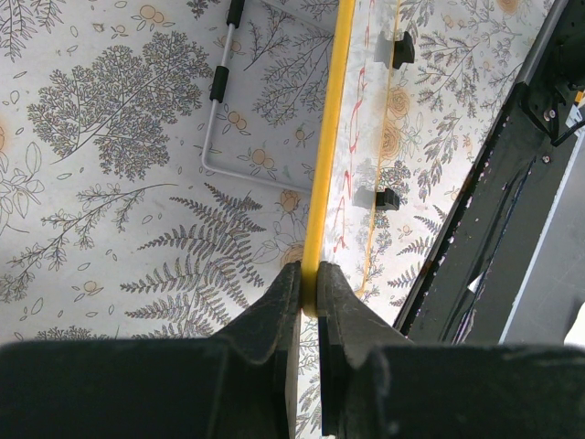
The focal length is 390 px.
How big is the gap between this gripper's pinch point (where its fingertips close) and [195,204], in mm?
181

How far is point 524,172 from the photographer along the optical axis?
449 millimetres

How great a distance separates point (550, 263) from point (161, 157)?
46.0cm

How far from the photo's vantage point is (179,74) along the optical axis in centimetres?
30.6

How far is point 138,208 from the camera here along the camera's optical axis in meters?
0.292

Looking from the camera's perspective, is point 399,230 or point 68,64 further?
point 399,230

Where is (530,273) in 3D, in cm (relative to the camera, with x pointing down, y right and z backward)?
(6.5, 28.5, -44.8)

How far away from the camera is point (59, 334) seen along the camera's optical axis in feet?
0.890

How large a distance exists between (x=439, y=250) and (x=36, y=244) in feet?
1.138

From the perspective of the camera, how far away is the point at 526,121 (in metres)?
0.454

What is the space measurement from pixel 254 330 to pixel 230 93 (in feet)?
0.890

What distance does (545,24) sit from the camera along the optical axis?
0.474 metres

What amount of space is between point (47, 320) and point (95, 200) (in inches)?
3.34

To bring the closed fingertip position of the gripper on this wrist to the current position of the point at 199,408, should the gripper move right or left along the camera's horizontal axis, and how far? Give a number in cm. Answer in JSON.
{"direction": "left", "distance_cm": 1.6}

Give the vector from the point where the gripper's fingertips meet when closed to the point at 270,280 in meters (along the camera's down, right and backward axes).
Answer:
(0.030, -0.026, -0.179)

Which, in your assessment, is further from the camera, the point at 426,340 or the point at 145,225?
the point at 426,340

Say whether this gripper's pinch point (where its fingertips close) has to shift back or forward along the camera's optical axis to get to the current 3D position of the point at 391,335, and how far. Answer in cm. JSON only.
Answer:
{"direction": "back", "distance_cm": 6.8}

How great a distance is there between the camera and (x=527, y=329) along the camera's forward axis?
1.458 ft

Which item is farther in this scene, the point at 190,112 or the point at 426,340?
the point at 426,340

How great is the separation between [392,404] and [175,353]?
1.9cm

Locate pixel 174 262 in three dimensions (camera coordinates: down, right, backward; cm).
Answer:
(3.2, -8.8, -30.0)

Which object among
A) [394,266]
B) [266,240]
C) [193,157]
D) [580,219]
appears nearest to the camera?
[193,157]

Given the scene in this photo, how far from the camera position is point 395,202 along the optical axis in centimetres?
35.6

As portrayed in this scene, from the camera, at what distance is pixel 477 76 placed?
16.83 inches

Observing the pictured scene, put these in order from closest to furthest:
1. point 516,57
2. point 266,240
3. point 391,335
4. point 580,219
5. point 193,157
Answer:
point 391,335
point 193,157
point 266,240
point 516,57
point 580,219

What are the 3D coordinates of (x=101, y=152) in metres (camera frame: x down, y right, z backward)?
(-0.047, -0.133, -0.284)

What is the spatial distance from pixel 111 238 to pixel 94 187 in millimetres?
37
